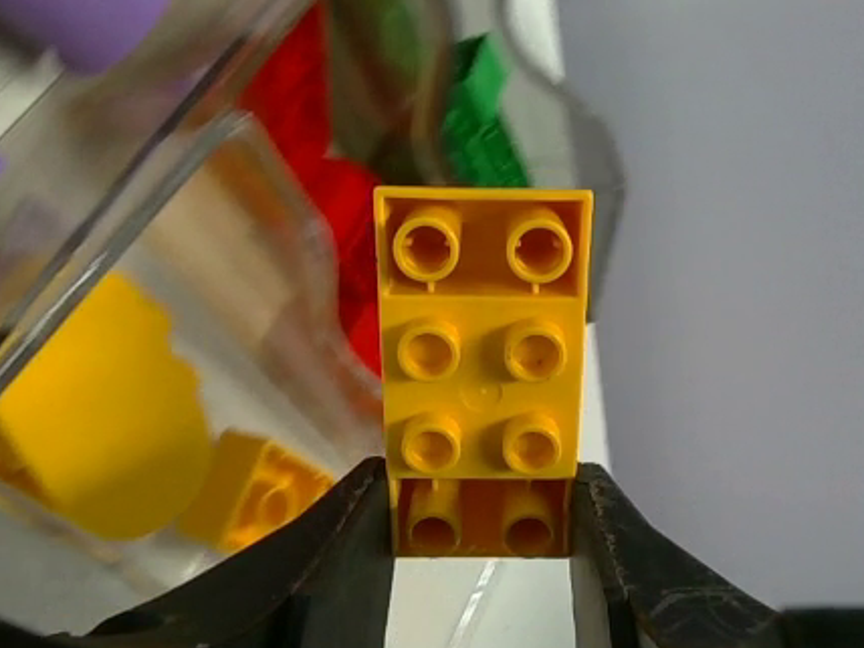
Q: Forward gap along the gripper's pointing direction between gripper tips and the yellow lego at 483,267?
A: It's 0.5 inches.
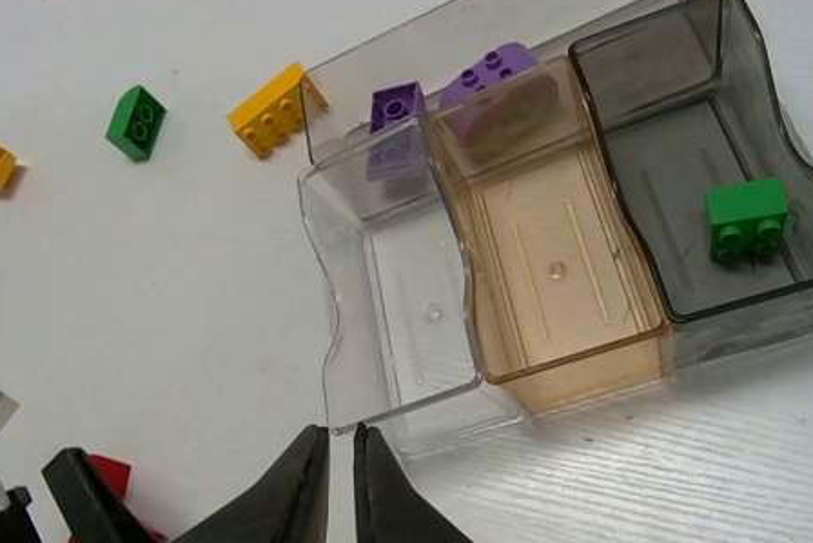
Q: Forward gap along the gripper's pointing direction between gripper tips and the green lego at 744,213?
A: It's 6.9 inches.
